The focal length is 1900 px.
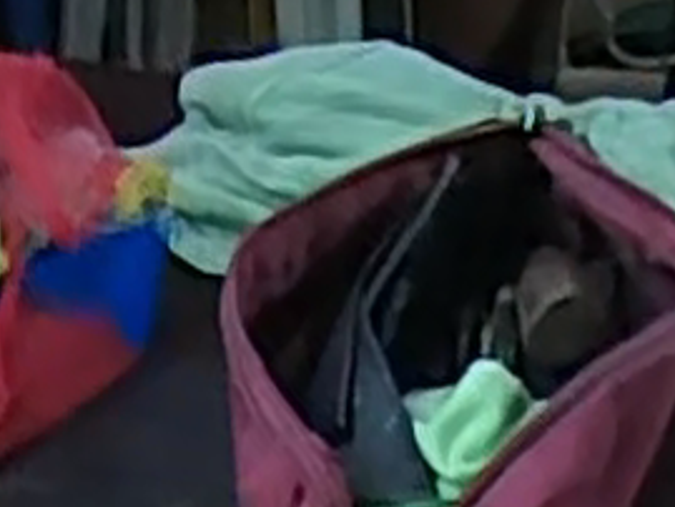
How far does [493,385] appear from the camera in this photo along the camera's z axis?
50.8cm

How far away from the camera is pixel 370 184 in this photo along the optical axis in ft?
1.887

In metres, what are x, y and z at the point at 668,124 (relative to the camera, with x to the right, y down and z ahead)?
(0.110, -0.043, 0.661)

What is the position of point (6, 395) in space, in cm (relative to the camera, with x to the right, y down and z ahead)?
(-9.9, 4.2, 56.2)

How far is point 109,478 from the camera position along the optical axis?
0.557m

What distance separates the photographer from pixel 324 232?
1.871 ft

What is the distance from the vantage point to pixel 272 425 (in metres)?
0.484

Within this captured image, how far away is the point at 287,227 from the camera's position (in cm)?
55.7

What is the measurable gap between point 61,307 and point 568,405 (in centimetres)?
19.3

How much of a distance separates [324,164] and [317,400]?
0.163m

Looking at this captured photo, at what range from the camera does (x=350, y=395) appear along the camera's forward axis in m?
0.520

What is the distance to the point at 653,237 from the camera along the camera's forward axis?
1.851 feet

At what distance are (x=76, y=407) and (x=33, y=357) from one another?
0.81 inches

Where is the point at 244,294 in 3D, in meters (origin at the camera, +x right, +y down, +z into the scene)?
(-0.026, 0.012, 0.534)

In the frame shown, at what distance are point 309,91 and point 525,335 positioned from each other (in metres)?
0.176

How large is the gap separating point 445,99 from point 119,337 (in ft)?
0.508

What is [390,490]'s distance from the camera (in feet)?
1.612
